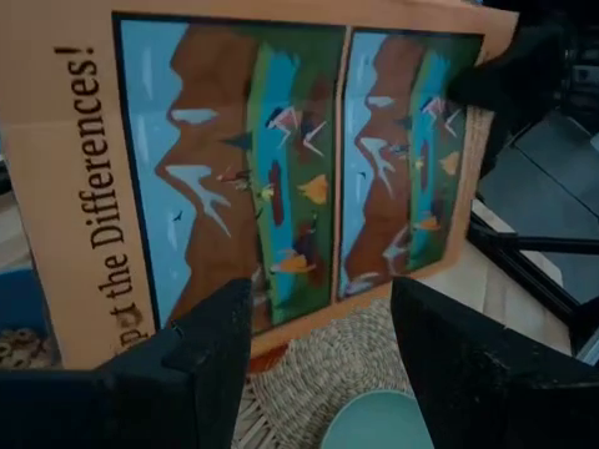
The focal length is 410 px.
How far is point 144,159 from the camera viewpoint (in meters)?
0.157

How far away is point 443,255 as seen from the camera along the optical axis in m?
0.345

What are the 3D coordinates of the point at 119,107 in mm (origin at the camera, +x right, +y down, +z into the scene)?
(-63, -41, 141)

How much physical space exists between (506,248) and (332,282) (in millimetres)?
611

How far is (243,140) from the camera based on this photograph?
192mm

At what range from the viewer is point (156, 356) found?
0.206 ft

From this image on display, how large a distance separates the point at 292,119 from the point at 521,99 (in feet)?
0.618

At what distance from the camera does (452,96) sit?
0.908 ft

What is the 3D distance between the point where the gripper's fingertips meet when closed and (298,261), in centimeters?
14.0

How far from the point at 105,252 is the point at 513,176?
4300 mm

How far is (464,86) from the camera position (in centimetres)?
27.6

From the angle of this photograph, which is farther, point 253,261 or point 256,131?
point 253,261

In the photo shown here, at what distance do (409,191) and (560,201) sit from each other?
15.116ft

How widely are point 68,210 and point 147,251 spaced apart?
0.042 m

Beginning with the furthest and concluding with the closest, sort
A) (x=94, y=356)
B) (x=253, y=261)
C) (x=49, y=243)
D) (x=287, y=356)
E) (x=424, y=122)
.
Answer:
1. (x=287, y=356)
2. (x=424, y=122)
3. (x=253, y=261)
4. (x=94, y=356)
5. (x=49, y=243)

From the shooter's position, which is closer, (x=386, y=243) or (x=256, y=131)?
(x=256, y=131)

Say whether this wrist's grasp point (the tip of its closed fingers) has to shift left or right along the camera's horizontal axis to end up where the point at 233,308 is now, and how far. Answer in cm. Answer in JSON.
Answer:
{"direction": "left", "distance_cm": 2.2}

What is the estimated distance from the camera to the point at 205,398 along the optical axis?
0.211ft

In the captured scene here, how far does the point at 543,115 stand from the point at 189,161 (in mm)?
264

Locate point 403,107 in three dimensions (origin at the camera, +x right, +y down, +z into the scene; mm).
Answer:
(66, -74, 258)

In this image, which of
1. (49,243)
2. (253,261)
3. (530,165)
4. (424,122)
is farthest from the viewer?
(530,165)

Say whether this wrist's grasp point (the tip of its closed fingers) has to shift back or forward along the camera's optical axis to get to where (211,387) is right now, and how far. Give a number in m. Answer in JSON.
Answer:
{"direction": "back", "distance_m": 0.041}

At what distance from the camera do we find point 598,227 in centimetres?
421.3

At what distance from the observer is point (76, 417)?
0.034 m

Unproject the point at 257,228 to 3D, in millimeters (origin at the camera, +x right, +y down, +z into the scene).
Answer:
(-23, 2, 222)

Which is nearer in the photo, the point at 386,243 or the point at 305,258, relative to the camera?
the point at 305,258

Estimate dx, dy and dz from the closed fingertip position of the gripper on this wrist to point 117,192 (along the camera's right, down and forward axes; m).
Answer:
(-0.078, -0.032, 0.044)
